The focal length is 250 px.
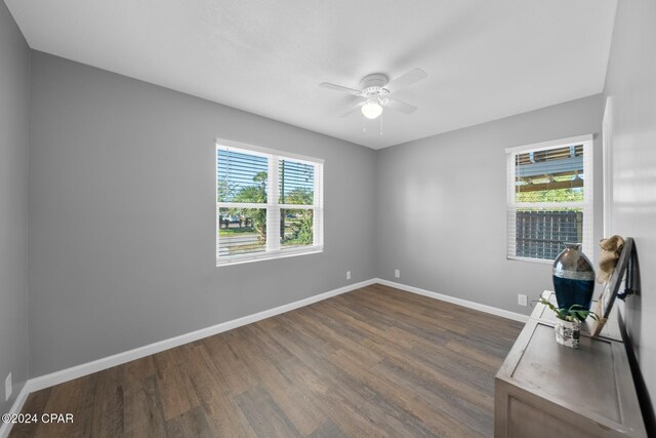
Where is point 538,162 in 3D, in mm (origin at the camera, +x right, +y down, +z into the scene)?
(2492, -667, 2959)

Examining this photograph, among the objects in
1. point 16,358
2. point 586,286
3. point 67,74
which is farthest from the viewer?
point 67,74

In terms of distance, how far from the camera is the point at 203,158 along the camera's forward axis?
105 inches

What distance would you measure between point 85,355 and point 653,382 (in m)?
3.33

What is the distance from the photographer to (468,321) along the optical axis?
3.02 m

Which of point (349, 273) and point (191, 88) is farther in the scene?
point (349, 273)

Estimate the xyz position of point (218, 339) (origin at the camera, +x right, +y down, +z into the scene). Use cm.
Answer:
(-115, 126, 263)

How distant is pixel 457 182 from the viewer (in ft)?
11.7

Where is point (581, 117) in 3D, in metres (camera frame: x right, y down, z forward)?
(2.64, -1.06, 2.61)

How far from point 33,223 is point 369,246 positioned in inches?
158

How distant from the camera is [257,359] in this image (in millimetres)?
2279

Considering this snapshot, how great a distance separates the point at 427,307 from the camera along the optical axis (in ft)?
11.4

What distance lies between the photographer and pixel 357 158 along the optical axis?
431 cm

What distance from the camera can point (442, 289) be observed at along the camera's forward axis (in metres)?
3.75

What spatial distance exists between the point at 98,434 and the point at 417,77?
3.12 metres

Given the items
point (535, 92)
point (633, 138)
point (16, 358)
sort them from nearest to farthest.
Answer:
point (633, 138), point (16, 358), point (535, 92)

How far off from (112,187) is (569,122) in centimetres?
455

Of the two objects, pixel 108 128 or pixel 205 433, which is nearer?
pixel 205 433

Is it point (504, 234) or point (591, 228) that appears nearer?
point (591, 228)

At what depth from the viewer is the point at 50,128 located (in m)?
1.93

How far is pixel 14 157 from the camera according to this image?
1.64m

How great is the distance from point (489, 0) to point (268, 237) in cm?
293

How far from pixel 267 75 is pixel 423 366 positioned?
9.48 ft
